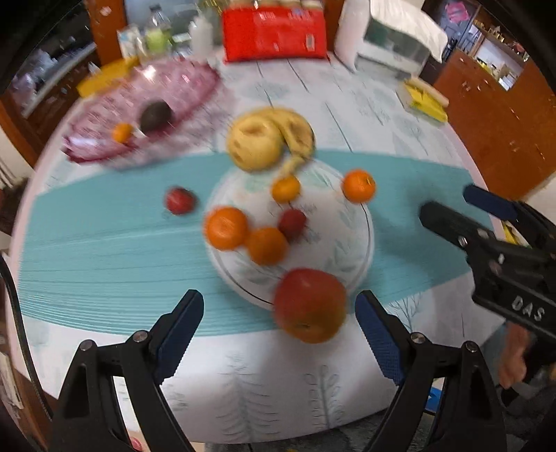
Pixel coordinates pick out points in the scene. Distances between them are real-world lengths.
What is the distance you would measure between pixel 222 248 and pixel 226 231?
19mm

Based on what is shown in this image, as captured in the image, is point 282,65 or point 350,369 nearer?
point 350,369

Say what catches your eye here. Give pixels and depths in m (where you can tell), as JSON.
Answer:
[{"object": "avocado", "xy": [155, 115], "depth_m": 0.228}, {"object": "big red apple", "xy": [309, 309], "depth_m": 0.153}, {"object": "pink glass bowl", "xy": [104, 115]}, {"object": "small red fruit", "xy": [293, 222], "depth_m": 0.214}, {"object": "white plate", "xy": [333, 243], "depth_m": 0.241}, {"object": "yellow apple", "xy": [255, 142], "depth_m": 0.217}]

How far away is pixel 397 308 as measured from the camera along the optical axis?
0.219 metres

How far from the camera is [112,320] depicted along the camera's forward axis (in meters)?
0.173

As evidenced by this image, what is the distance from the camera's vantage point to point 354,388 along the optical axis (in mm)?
179

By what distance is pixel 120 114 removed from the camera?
273 mm

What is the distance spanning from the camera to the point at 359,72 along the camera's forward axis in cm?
44.1

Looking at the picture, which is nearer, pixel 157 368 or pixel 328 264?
pixel 157 368

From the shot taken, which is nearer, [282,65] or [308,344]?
[308,344]

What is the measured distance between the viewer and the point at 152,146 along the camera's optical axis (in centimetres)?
26.6

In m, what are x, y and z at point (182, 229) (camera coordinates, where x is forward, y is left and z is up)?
(0.225, 0.106, 0.007)

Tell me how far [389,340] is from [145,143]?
0.268 metres

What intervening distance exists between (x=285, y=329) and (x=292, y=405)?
0.093 metres

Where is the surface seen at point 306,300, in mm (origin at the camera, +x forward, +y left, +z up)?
(156, -23, -49)

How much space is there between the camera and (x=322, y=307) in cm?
15.3

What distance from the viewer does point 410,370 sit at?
5.2cm
